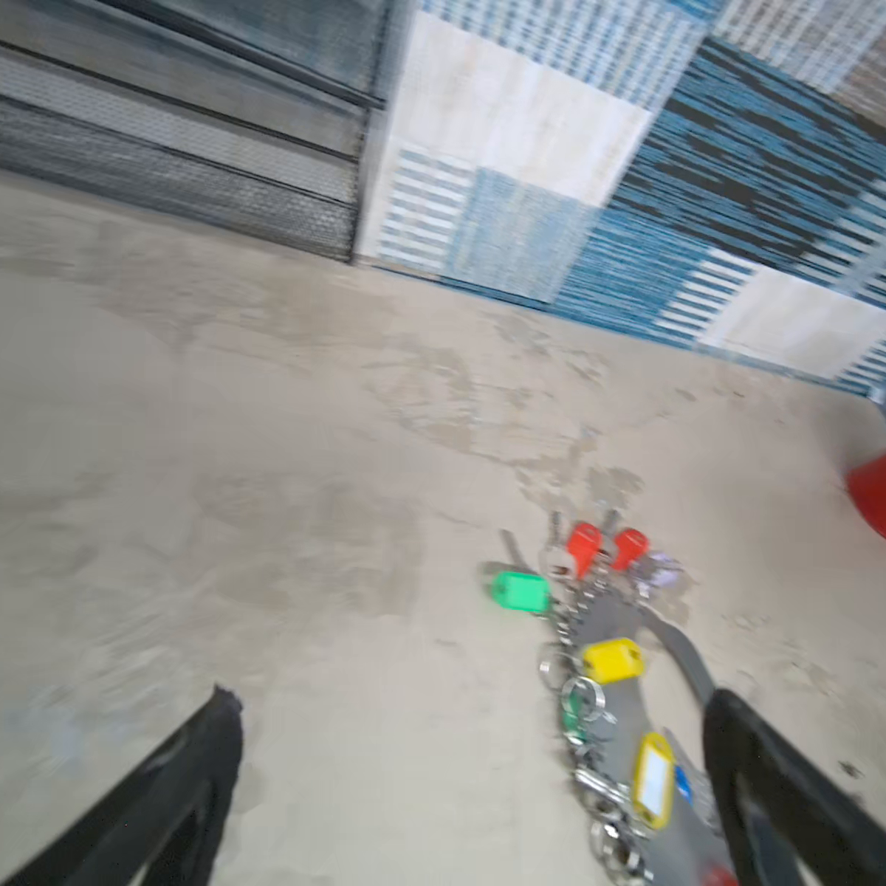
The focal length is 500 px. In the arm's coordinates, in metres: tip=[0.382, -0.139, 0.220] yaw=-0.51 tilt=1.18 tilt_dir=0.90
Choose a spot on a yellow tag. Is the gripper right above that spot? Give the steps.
Yellow tag: at (615, 656)
Where the gripper would land: (311, 805)
Offset right in the image: about 0.179 m
Offset up in the image: about 0.077 m
Image right, in the arm's axes = (cos(yaw), sin(yaw)) = (cos(-0.51), sin(-0.51)) = (0.873, -0.488)
Image up, in the arm's axes = (-sin(yaw), cos(yaw)) = (0.488, 0.873)
Move = offset right * image right + offset up * image up = 0.179 * (0.873, -0.488) + 0.077 * (0.488, 0.873) = (0.194, -0.020) m
Target = tip + move = (0.382, -0.139) + (0.194, -0.020) = (0.576, -0.159) m
Distance to move = sqrt(0.194^2 + (-0.020)^2) = 0.195 m
Lined up (within 0.02 m)? 0.195 >= 0.02, so no
